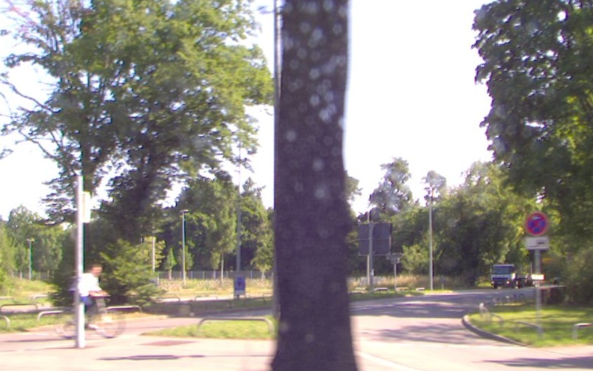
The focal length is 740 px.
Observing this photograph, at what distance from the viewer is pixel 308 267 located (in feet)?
25.4

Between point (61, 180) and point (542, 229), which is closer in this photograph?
point (542, 229)

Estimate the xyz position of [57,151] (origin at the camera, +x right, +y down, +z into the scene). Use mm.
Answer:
(-9208, -1262, 28002)

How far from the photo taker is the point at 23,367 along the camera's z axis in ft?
36.2

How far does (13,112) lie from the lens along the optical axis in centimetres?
2765

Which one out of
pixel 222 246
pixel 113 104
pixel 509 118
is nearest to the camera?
pixel 113 104

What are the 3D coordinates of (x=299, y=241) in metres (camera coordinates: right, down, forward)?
(0.02, 0.58, 7.80)

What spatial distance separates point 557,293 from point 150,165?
2248 centimetres

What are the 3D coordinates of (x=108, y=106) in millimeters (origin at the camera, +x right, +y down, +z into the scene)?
(-6500, -2610, 25448)

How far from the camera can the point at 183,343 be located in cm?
1560

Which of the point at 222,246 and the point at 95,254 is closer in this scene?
the point at 95,254

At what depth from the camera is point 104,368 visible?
425 inches

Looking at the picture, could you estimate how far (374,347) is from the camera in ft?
51.8

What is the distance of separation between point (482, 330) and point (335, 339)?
15.4 meters

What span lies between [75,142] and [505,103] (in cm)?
1994

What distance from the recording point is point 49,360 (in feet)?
39.9

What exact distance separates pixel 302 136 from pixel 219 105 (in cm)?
2159

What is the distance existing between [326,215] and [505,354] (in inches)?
372

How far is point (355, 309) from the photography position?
8.10 m

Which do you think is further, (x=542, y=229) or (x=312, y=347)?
(x=542, y=229)

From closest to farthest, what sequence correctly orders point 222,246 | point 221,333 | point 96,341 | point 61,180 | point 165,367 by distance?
point 165,367, point 96,341, point 221,333, point 61,180, point 222,246

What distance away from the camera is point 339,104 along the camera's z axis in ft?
26.3

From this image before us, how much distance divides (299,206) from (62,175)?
2146cm
